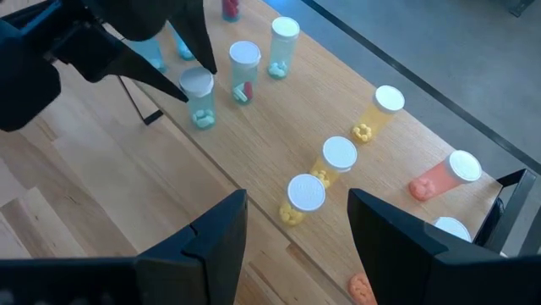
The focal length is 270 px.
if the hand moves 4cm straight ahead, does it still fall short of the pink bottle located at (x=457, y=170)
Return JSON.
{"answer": true}
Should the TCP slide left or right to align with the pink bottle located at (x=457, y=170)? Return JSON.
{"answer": "right"}
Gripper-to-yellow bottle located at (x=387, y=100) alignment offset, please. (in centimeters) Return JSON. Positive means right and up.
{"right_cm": 8.5, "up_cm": 1.6}
